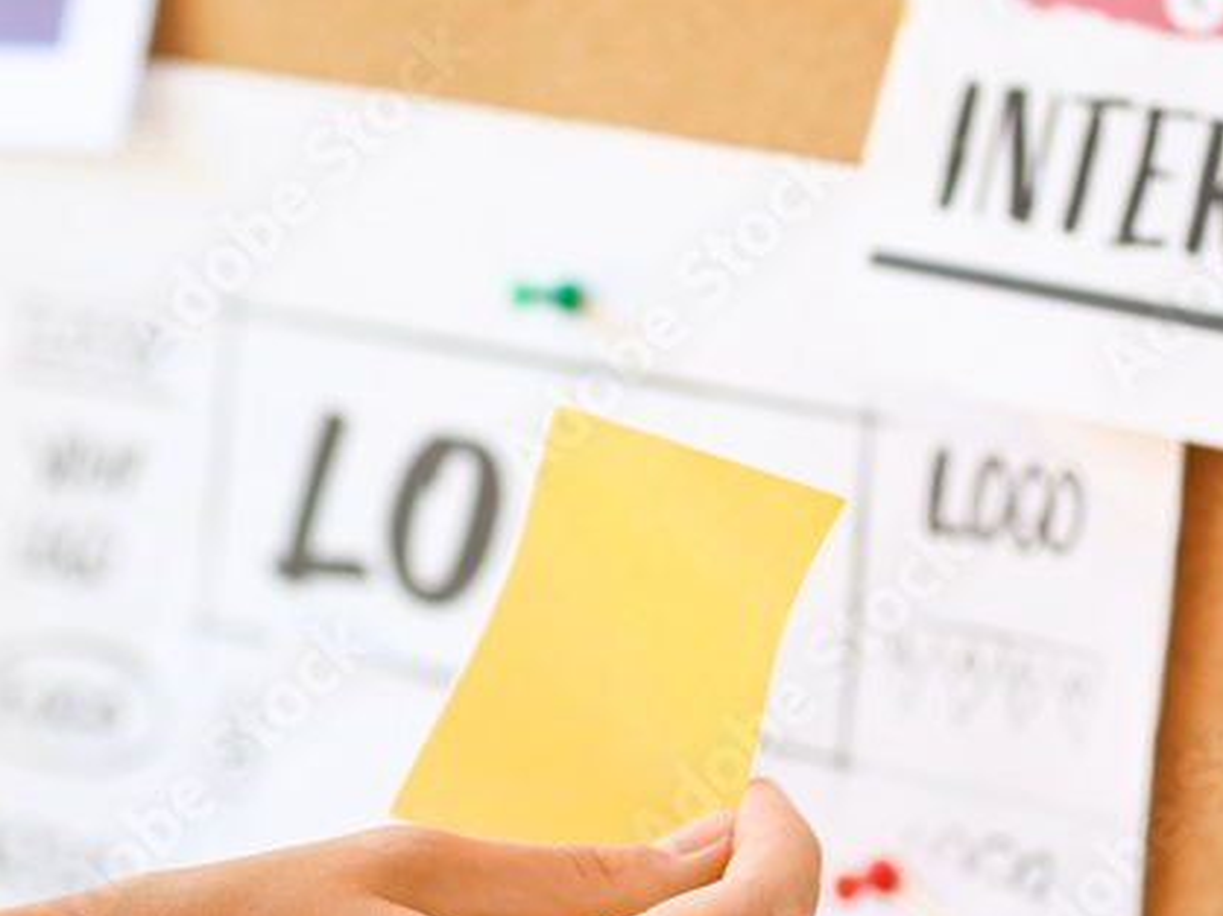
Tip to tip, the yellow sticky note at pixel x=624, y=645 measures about 0.068 m.
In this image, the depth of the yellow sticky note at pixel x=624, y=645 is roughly 0.498 m.
